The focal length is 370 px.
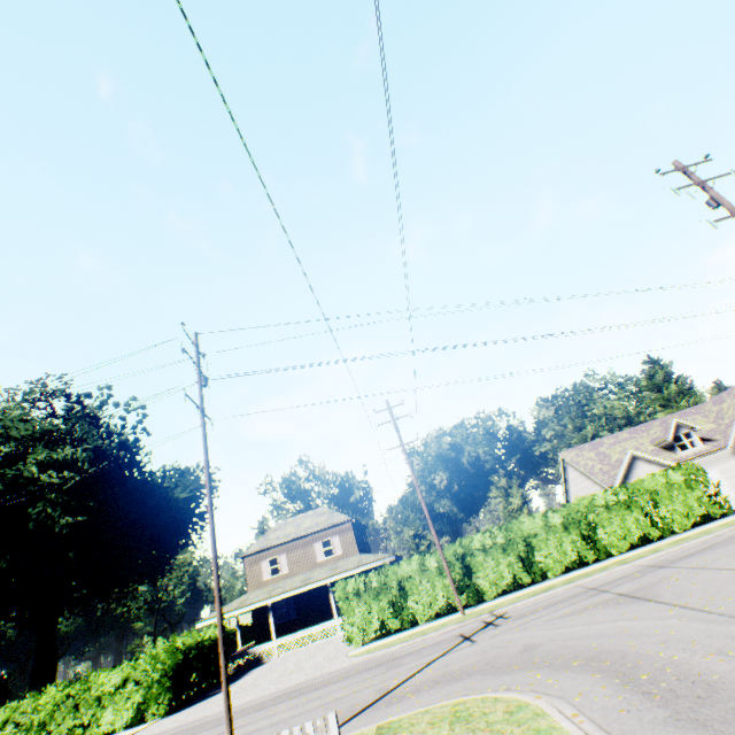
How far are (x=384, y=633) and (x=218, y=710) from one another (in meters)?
9.24

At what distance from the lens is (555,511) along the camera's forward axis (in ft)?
68.5

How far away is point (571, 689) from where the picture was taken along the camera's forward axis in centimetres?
705

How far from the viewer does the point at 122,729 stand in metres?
18.5

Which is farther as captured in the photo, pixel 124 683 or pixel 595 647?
pixel 124 683

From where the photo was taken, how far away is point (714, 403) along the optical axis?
34.8 metres

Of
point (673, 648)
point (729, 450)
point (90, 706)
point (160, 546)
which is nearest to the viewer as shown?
point (673, 648)

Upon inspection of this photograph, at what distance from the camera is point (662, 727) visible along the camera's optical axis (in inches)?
202

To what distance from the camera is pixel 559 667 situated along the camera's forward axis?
8.21m

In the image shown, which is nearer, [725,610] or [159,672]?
[725,610]

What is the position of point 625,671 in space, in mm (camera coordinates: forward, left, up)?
(7027, -4930, -5809)

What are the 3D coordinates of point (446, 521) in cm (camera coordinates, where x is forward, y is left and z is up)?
(6675, -1429, -2806)

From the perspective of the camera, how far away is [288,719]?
11375 mm

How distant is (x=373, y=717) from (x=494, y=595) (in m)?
14.7

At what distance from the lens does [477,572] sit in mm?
19938

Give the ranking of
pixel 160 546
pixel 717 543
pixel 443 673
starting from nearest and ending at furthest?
pixel 443 673
pixel 717 543
pixel 160 546

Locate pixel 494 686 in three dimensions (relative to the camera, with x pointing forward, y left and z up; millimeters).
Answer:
(8453, -2919, -7330)

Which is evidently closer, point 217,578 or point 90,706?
point 217,578

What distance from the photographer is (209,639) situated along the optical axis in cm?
2544

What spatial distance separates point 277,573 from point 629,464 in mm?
32865

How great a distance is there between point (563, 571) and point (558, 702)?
1748 cm

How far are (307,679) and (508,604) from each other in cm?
947

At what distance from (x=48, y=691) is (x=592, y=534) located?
30.3 meters
